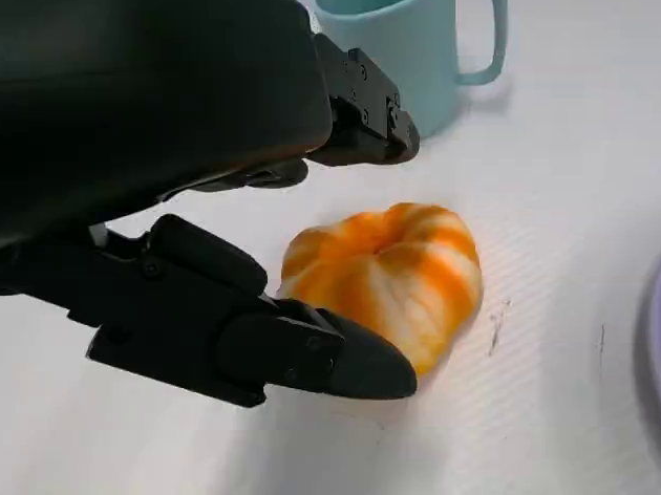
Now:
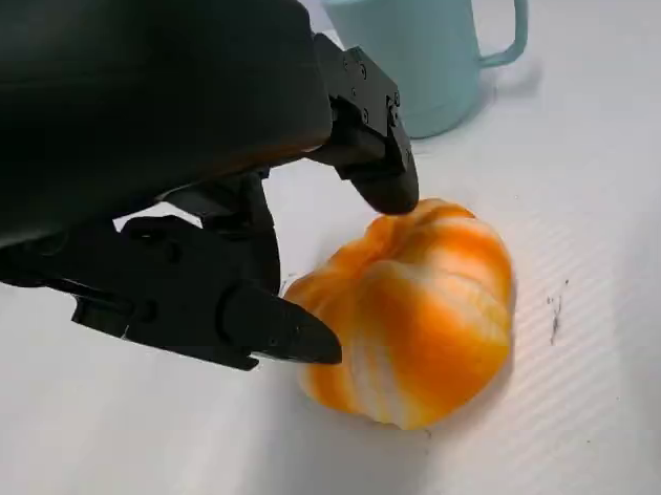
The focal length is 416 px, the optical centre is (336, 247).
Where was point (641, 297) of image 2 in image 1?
[565, 324]
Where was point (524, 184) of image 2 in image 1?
[484, 203]
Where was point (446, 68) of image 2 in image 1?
[426, 84]
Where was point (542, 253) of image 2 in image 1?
[492, 274]
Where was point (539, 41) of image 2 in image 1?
[517, 54]
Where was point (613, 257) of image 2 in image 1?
[549, 285]
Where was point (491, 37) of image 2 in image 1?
[473, 40]
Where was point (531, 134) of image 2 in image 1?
[497, 154]
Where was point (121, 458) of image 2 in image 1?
[102, 429]
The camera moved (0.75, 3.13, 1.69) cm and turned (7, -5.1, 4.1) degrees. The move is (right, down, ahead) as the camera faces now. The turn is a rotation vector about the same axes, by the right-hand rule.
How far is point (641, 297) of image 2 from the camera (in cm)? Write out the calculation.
In image 1: (565, 324)
Lens distortion: small
Corrected for the turn = (565, 324) rotated by (-7, 5.1, -4.1) degrees = (631, 364)
Shift in y = 364 − 297 = 67 px
Pixels from centre = 364 − 247 = 117 px
Depth = (focal length × move down − pixels from centre × move ahead) ÷ shift = (416 × 3.13 − 117 × 1.69) ÷ 67 = (1302.08 − 197.73) ÷ 67 = 1104.35 ÷ 67 = 16.5 cm
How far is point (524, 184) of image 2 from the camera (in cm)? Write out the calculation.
In image 1: (484, 203)
Lens distortion: small
Corrected for the turn = (484, 203) rotated by (-7, 5.1, -4.1) degrees = (524, 241)
Shift in y = 241 − 184 = 57 px
Pixels from centre = 241 − 247 = -6 px
Depth = (focal length × move down − pixels from centre × move ahead) ÷ shift = (416 × 3.13 − (-6) × 1.69) ÷ 57 = (1302.08 − (-10.14)) ÷ 57 = 1312.22 ÷ 57 = 23.0 cm
